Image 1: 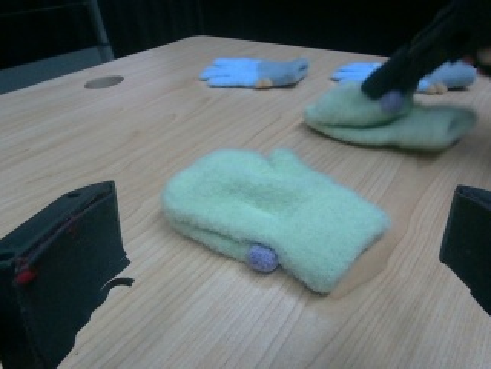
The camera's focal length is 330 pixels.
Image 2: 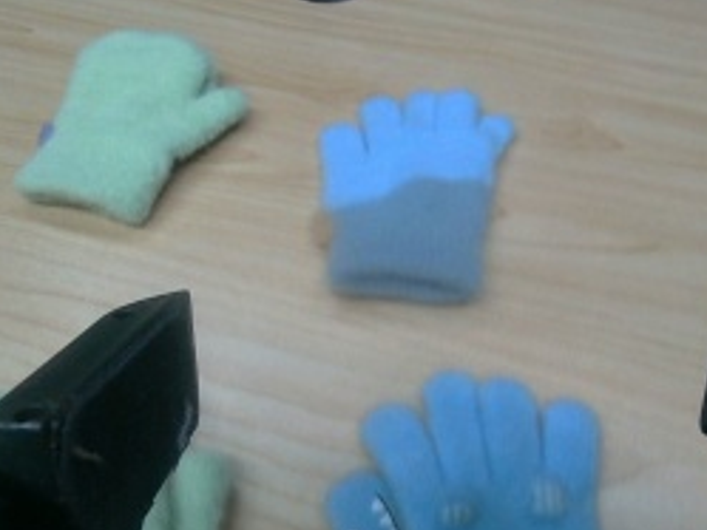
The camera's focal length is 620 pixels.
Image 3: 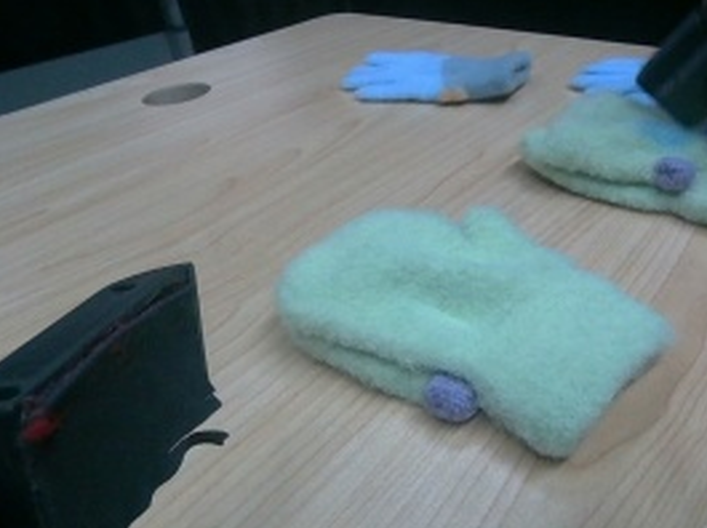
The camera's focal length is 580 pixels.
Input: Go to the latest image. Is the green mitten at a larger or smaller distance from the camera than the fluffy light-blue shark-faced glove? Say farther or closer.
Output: closer
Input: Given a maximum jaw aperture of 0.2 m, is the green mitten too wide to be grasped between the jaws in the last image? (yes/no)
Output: no
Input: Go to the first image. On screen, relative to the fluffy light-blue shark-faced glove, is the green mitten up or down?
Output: down
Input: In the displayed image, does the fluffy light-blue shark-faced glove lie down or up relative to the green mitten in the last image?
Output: up
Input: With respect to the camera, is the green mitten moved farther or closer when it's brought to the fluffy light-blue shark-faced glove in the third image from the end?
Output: farther
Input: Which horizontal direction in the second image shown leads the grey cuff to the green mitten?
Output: left
